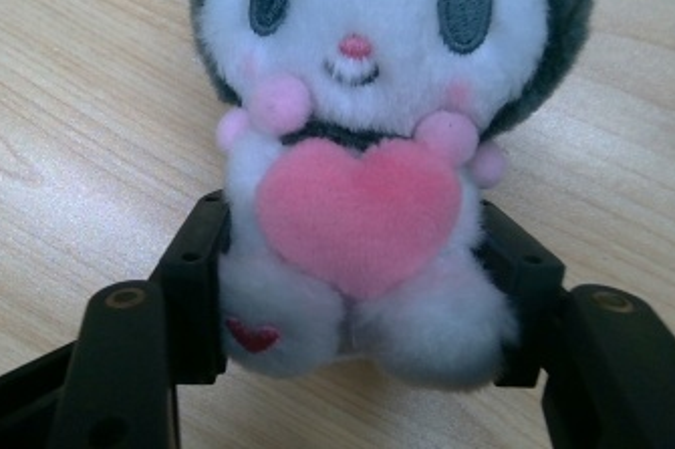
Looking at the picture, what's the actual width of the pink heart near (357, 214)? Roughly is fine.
The pink heart near (357, 214) is roughly 3 centimeters across.
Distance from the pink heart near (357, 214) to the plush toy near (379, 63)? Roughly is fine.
The distance of the plush toy near (379, 63) from the pink heart near (357, 214) is about 2 centimeters.
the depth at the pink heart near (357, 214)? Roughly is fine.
The pink heart near (357, 214) appears at a camera distance of 6 centimeters.
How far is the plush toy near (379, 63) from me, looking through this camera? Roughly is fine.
The plush toy near (379, 63) sits 6 centimeters from the camera.
